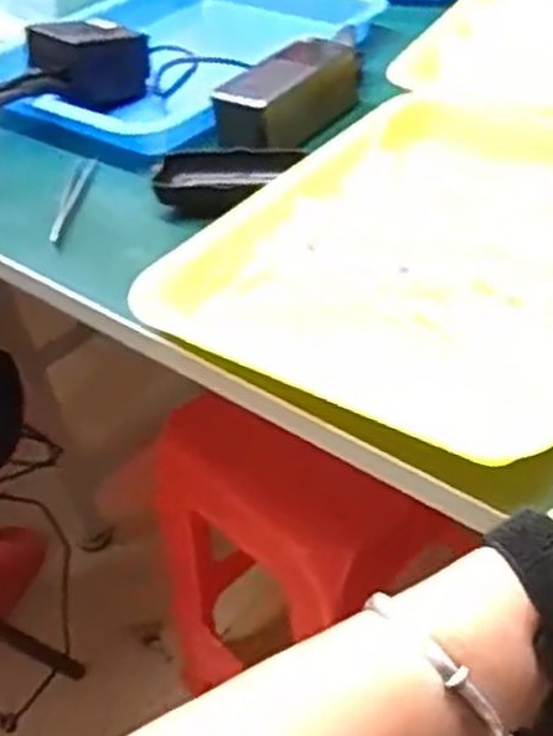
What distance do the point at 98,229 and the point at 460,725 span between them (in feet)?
1.540

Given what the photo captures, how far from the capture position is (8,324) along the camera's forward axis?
1.176 meters

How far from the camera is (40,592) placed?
135.2 cm

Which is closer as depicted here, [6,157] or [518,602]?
[518,602]

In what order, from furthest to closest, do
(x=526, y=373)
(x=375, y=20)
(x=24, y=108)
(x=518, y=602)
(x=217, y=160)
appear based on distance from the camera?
(x=375, y=20), (x=24, y=108), (x=217, y=160), (x=526, y=373), (x=518, y=602)

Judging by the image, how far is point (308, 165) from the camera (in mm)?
605

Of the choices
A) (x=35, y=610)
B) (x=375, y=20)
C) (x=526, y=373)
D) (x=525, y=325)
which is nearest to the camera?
(x=526, y=373)

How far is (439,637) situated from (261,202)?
368 mm

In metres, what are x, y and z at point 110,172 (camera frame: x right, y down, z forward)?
(-0.123, -0.145, 0.684)

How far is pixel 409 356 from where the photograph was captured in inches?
18.67

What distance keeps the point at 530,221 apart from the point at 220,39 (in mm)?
472

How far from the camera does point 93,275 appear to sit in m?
0.604

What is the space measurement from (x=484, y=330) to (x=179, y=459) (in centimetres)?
43.6

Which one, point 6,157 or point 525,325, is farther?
point 6,157

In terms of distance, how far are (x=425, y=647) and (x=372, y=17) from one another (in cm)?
70.9

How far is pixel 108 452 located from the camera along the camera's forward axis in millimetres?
1414

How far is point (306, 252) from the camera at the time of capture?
55.3cm

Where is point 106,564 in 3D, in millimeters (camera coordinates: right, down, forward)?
(-264, 307, 1364)

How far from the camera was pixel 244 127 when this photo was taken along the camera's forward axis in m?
0.670

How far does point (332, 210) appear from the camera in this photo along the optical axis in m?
0.578

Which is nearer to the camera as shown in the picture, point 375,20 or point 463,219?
point 463,219

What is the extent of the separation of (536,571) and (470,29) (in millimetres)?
612

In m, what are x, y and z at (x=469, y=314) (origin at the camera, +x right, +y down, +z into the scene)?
(0.110, -0.031, 0.493)
